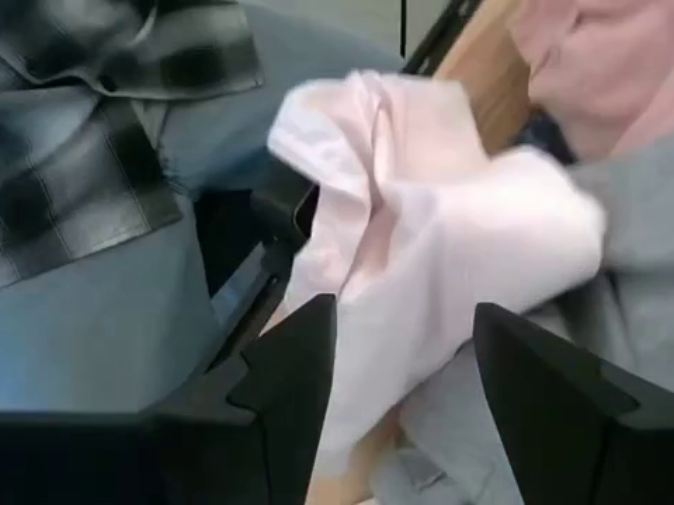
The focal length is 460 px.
**Question:** Estimate the camera's range to pixel (649,470). (Unit: cm) A rough figure will do.
**Answer:** About 5cm.

**Question:** Report the depth value at pixel (160,357). (Unit: cm) A rough figure will do.
**Answer:** About 50cm.

**Question:** is pixel (233,264) further away than 30cm from cam
Return a boolean.
**Answer:** True

